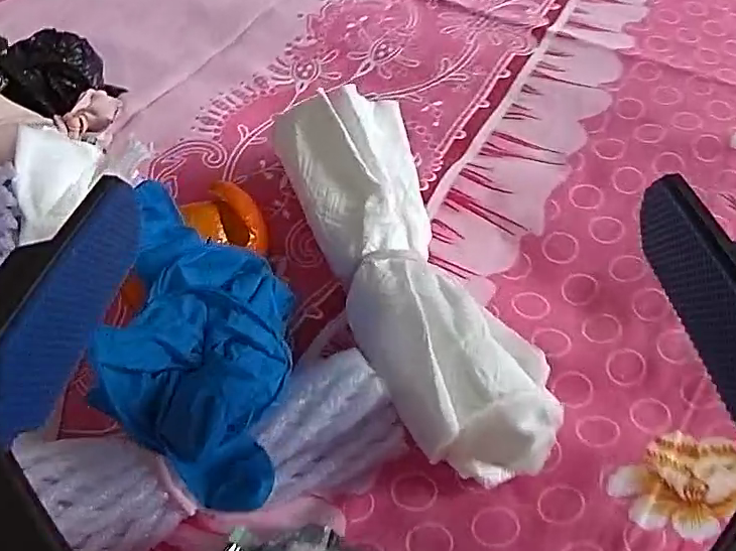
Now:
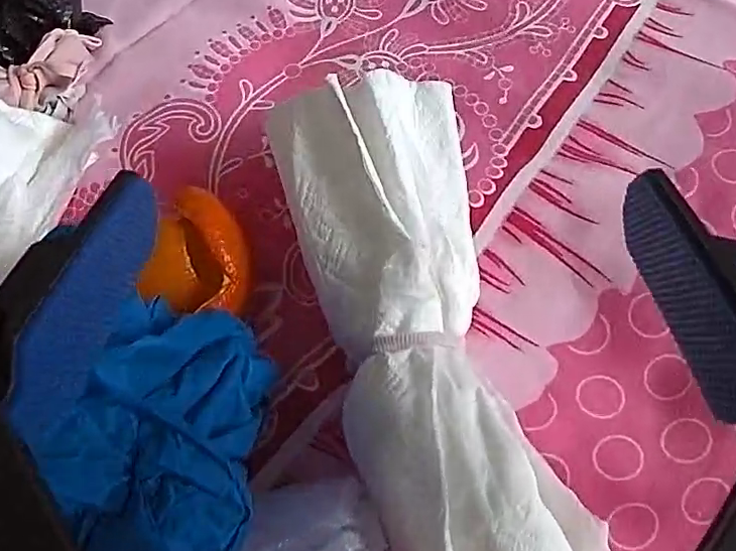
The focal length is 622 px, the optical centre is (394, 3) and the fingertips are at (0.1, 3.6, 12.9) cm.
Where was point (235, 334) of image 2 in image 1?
[265, 263]
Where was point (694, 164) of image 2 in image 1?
[580, 151]
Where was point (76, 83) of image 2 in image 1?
[107, 131]
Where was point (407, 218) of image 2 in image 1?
[378, 173]
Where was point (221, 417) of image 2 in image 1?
[263, 311]
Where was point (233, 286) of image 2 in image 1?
[257, 241]
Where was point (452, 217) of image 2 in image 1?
[408, 182]
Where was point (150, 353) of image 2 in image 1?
[212, 258]
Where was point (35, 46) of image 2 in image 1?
[75, 101]
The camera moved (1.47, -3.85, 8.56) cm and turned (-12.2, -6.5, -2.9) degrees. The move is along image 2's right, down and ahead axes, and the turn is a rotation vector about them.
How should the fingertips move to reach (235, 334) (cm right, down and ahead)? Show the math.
Match in image 1: (265, 263)
Lens distortion: too large to triangulate
Depth by eye ≈ 13.7 cm
Right of the camera ≈ -4.0 cm
Down from the camera ≈ 8.4 cm
Offset = (right, down, depth) - fingertips = (-4.0, 8.4, 13.7) - (0.1, 3.6, 12.9) = (-4.1, 4.8, 0.8) cm
Is that point where the fingertips would close? no
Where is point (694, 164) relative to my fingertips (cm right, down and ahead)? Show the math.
Match in image 1: (580, 151)
Lens distortion: large, but it mostly cancels out here
Without the rotation = (580, 151) rotated by (12.2, 6.5, 2.9) degrees = (649, 30)
Shift in y = 30 - 164 = -134 px
Pixels from centre = 30 - 3 = 27 px
Depth = (focal length * move down - pixels from centre * move ahead) / shift = (622 * (-3.85) - 27 * 8.56) / (-134) = (-2394.7 - 231.12) / (-134) = -2625.82 / (-134) = 19.6 cm
Right of the camera ≈ 10.6 cm
Down from the camera ≈ 5.7 cm
Offset = (right, down, depth) - fingertips = (10.6, 5.7, 19.6) - (0.1, 3.6, 12.9) = (10.5, 2.1, 6.7) cm
Is that point where the fingertips would close? no
